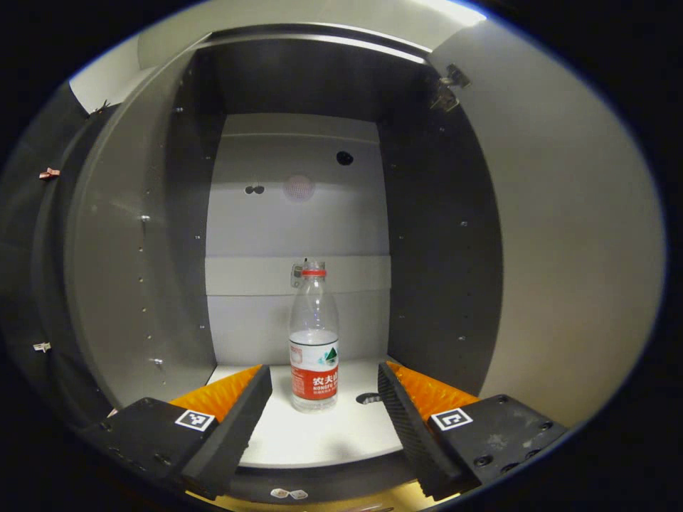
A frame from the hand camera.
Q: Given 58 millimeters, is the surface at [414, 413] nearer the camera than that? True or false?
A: false
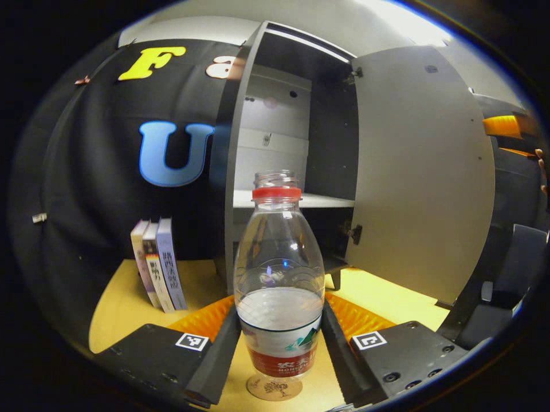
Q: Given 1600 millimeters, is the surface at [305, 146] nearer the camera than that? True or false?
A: true
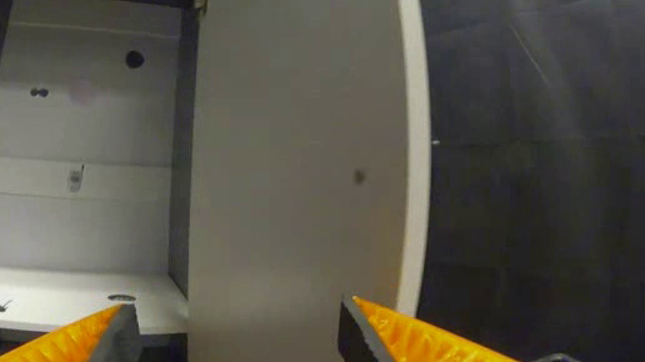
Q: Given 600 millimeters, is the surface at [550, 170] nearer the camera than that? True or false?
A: false
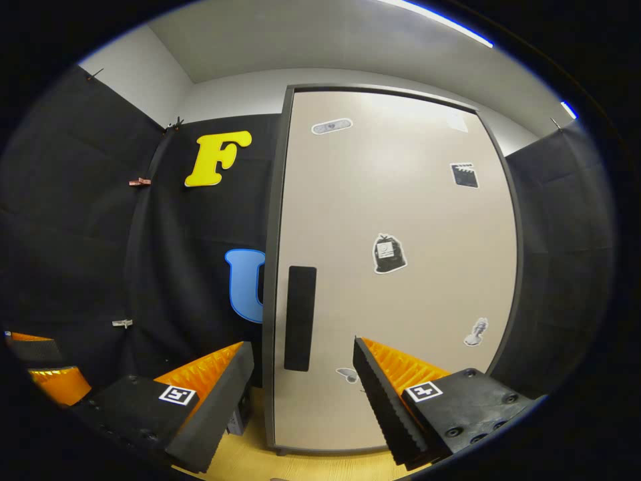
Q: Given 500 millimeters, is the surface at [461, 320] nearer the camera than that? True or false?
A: true
